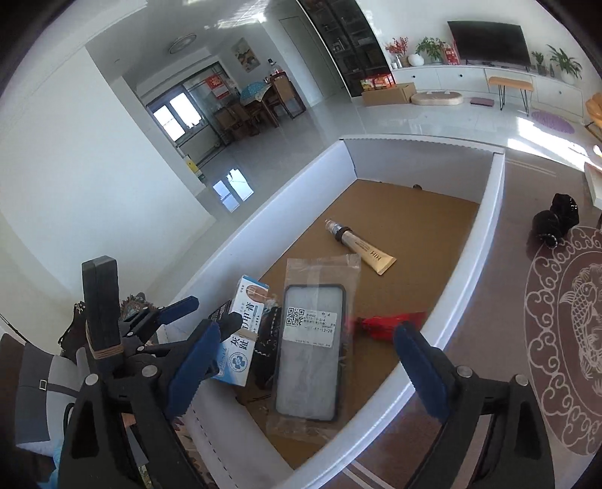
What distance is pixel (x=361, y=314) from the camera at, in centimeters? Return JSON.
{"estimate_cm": 26}
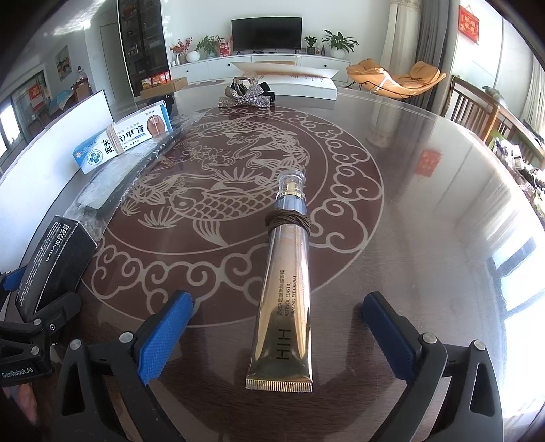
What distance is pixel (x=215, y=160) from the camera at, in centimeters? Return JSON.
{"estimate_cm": 20}
